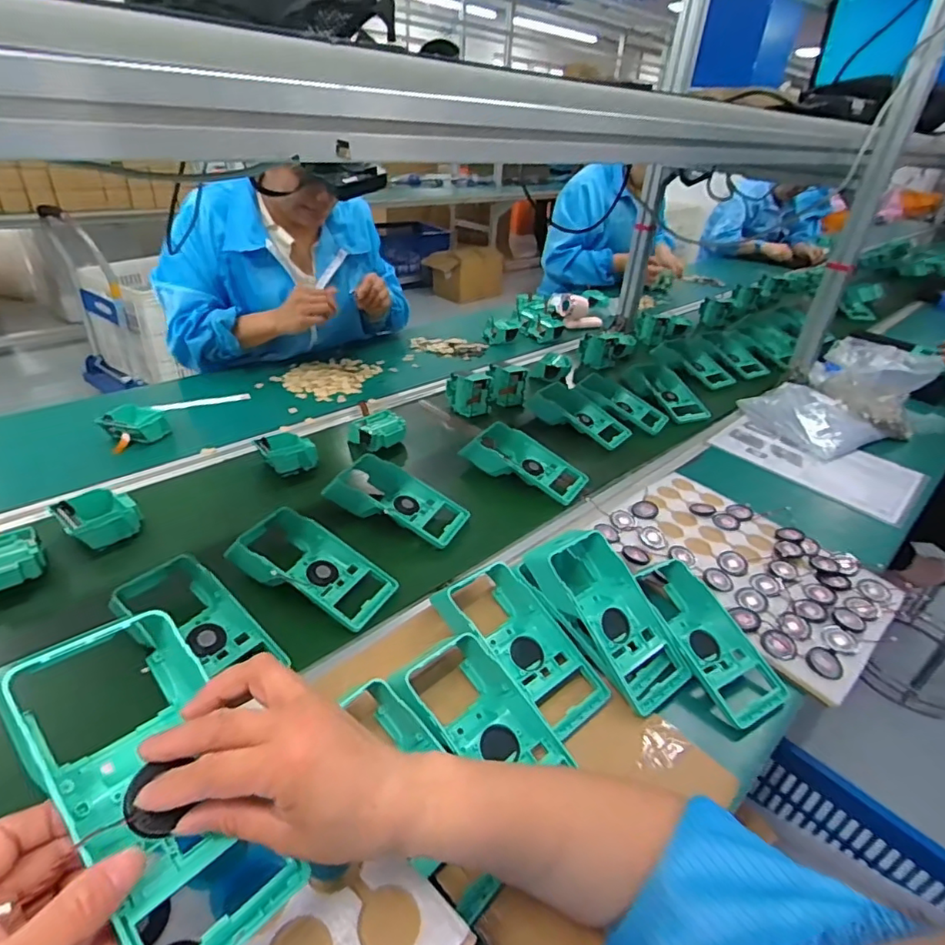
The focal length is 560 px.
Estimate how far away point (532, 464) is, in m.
0.821
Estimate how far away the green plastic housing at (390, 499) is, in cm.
74.3
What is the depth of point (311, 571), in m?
0.592
